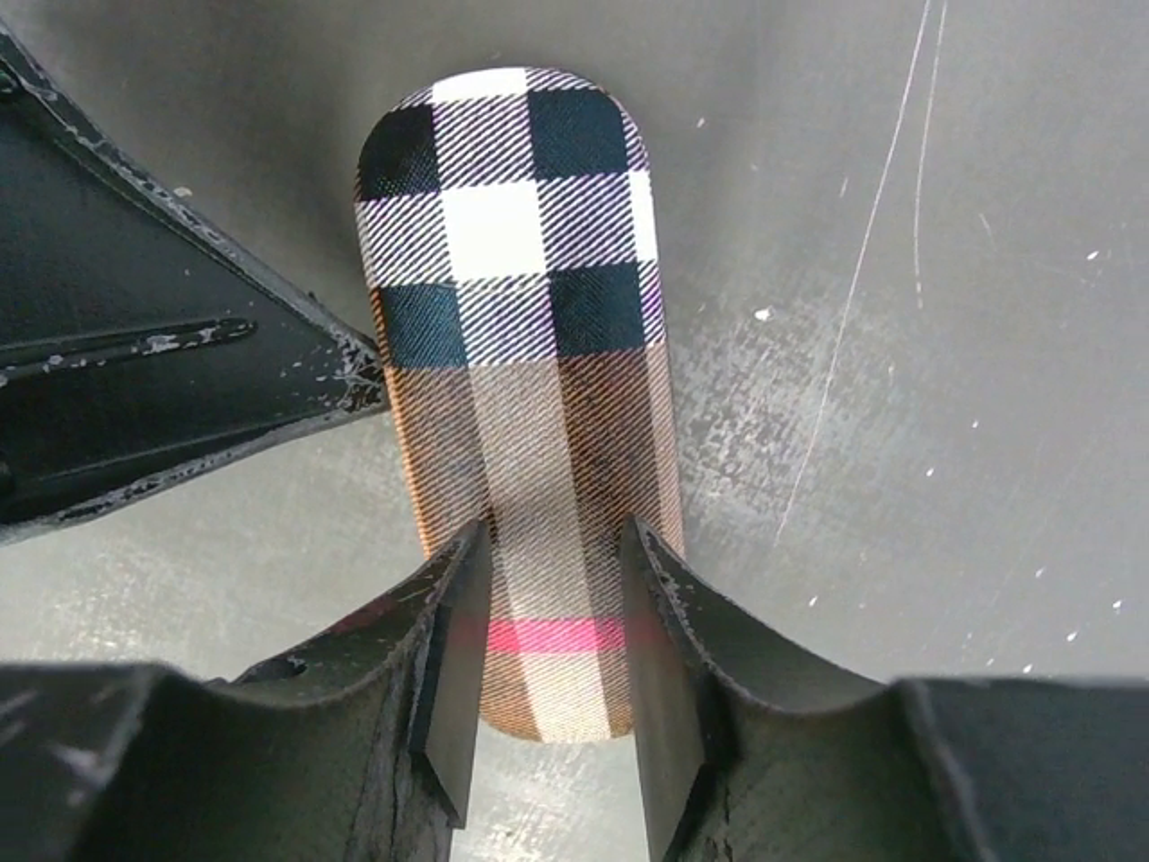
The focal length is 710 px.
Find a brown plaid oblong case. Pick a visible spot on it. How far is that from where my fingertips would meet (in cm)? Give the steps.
Where the fingertips would meet: pixel (556, 532), depth ≈ 14.9 cm
Brown plaid oblong case: pixel (505, 207), depth ≈ 13.4 cm
Ahead = object depth - fingertip depth = 13.4 - 14.9 = -1.5 cm
Right of the fingertips ≈ -0.9 cm
Down from the fingertips ≈ -6.4 cm
Straight-line distance = √(ahead² + right² + down²) = √((-1.5)² + (-0.9)² + (-6.4)²) = 6.6 cm
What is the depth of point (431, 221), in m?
0.135
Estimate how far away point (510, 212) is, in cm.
13.4
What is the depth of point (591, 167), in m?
0.134
